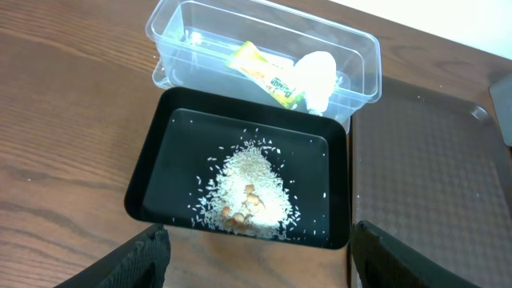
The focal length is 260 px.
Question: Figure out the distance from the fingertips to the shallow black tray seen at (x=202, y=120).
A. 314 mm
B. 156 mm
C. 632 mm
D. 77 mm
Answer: A.

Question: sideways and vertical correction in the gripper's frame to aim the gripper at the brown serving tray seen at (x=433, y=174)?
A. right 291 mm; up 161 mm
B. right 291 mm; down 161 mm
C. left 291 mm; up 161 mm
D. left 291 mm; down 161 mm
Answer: B.

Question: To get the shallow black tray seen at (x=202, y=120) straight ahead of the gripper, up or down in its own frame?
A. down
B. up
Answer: A.

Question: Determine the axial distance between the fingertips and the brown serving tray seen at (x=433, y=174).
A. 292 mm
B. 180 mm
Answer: A.

